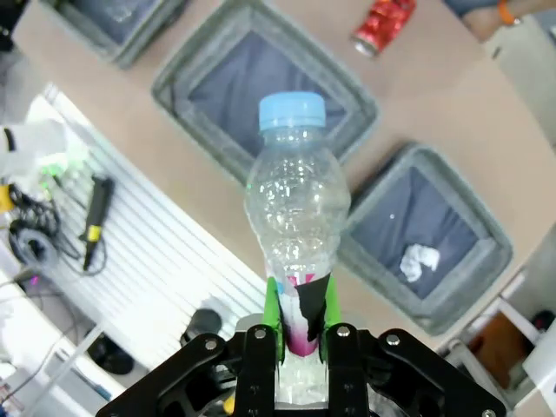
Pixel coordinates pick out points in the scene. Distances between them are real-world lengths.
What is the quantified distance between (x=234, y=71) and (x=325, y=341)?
17.98 inches

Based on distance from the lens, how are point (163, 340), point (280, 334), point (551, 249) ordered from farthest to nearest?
point (551, 249)
point (163, 340)
point (280, 334)

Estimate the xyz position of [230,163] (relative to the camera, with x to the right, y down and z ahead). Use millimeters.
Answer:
(-74, -81, 499)

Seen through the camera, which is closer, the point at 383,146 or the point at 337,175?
the point at 337,175

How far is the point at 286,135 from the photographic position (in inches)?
5.39

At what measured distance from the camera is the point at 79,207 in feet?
2.176

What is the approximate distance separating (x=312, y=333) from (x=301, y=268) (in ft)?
0.097

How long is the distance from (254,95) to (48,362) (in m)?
0.861

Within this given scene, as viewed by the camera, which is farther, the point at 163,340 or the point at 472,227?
the point at 163,340

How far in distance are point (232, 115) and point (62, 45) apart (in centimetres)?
38.9

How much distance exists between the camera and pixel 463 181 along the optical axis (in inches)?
18.52

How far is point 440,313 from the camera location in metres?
0.507

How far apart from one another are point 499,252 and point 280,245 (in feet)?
1.908

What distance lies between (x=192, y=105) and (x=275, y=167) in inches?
15.80

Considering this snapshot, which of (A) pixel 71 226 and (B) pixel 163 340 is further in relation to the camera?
(B) pixel 163 340

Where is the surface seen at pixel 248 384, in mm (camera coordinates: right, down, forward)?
(-9, 54, 93)

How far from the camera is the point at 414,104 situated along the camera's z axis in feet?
1.575

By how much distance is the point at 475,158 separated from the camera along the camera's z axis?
0.495 metres

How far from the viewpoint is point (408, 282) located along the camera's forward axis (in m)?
0.534

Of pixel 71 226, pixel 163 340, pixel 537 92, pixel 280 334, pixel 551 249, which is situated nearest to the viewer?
pixel 280 334

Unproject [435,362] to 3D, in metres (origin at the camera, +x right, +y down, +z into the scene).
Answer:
(0.055, 0.051, 0.093)

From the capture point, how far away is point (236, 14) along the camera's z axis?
1.428 ft

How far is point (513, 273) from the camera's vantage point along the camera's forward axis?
0.539m
